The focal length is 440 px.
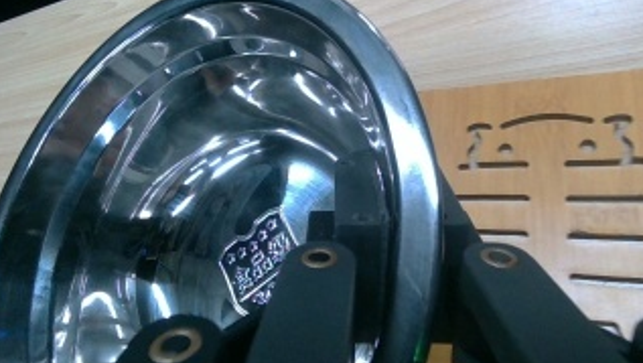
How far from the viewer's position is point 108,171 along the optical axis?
0.145 m

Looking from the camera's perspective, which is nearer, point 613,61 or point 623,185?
point 623,185

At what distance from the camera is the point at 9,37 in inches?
20.06

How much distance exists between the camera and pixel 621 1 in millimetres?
193

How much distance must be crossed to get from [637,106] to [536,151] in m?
0.042

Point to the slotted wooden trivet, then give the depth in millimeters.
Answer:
[615,201], 156 millimeters

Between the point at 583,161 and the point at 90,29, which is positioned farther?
the point at 90,29

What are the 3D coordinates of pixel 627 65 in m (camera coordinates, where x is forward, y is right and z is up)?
(0.178, 0.131, 0.049)

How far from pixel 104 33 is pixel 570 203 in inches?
16.11

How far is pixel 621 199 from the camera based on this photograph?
0.510 feet

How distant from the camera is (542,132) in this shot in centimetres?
17.9

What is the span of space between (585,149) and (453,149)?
52mm

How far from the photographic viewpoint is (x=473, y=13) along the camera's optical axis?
228 millimetres

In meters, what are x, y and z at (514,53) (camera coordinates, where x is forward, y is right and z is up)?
(0.206, 0.094, 0.062)

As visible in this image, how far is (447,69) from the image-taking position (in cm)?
21.9

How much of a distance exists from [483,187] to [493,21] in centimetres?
9.7

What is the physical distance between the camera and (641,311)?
14.0 cm

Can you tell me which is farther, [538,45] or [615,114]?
[538,45]

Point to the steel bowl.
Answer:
(209,193)
